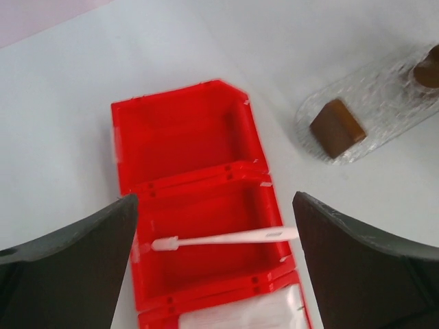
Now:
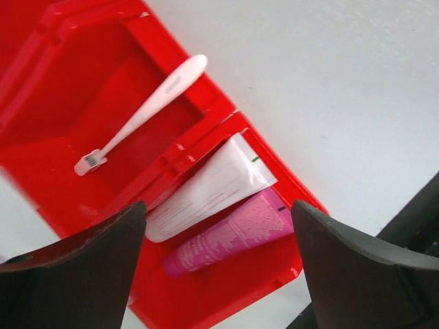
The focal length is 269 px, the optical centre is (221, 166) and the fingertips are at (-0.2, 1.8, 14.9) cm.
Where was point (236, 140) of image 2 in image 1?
[293, 288]
